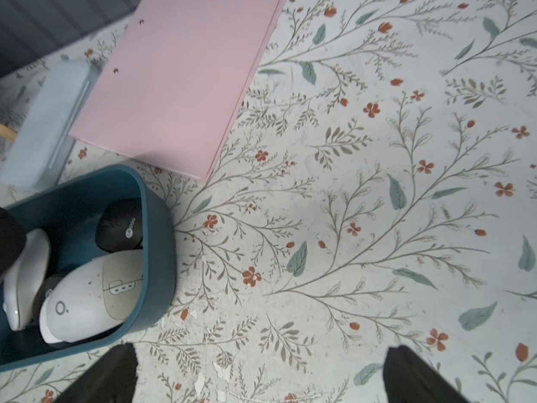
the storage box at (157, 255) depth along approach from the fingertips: 15.9 centimetres
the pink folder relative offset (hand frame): left 12.7 centimetres; up 4.9 centimetres; forward 37.4 centimetres
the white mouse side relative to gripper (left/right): left
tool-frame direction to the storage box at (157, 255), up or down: down
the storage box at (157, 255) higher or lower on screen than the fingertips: higher
